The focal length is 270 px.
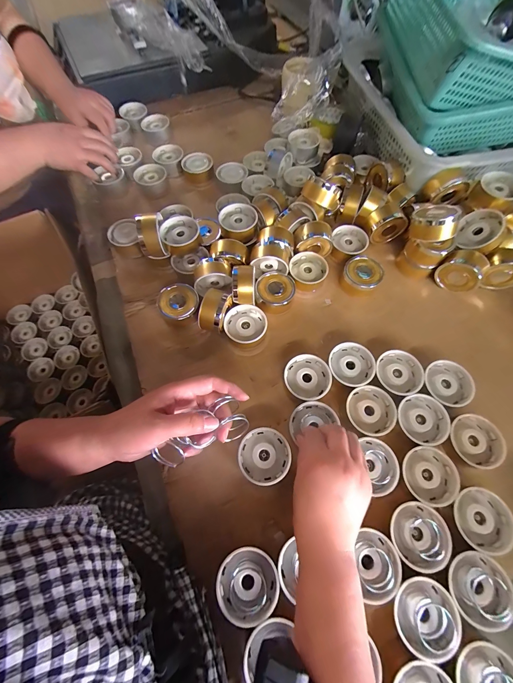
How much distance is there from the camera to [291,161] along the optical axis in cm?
57.2

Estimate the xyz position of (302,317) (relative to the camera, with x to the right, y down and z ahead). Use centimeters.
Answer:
(7.8, -4.1, 45.2)

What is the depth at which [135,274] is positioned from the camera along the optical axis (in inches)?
20.20

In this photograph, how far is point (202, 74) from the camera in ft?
2.381

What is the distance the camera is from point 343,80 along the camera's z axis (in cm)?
74.7

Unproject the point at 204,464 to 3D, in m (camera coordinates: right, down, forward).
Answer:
(-0.070, 0.166, 0.361)

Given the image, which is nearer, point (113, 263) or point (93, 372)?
point (113, 263)

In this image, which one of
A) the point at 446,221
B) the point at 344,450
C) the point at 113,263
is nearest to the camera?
the point at 344,450

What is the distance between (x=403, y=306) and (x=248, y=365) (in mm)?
287

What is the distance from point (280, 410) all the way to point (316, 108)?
61.7 cm

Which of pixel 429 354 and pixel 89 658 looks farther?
pixel 429 354

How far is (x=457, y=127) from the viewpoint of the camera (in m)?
0.449

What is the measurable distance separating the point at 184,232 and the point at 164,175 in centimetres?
23.0

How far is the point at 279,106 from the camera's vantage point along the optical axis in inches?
23.54

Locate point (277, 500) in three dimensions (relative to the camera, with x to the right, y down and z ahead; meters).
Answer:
(0.027, 0.207, 0.346)

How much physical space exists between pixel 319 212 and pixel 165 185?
1.164 ft

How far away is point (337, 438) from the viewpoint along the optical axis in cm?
29.3

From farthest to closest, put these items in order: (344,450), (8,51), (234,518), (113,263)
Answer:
(8,51), (113,263), (234,518), (344,450)

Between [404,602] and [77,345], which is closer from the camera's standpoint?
[404,602]

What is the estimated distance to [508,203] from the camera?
447 millimetres

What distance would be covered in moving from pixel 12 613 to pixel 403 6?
879 mm

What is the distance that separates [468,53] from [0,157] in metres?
0.793

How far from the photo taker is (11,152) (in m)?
0.520
